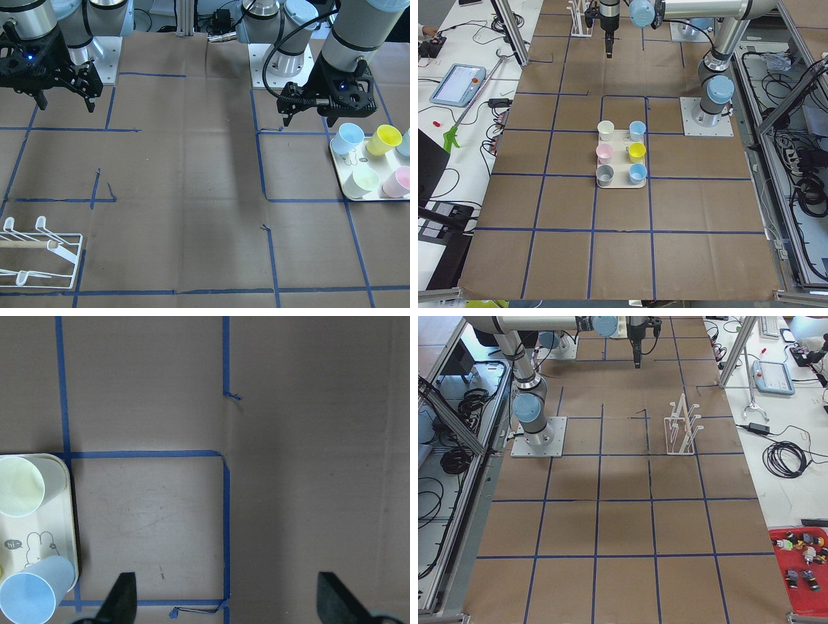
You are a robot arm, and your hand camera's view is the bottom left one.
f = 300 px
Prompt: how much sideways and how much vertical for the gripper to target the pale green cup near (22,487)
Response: 29.6 cm left, 0.2 cm up

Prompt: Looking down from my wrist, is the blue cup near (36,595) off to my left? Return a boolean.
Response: true

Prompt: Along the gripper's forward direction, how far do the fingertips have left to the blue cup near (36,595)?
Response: 26.4 cm

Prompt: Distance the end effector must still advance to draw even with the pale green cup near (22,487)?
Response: 29.7 cm

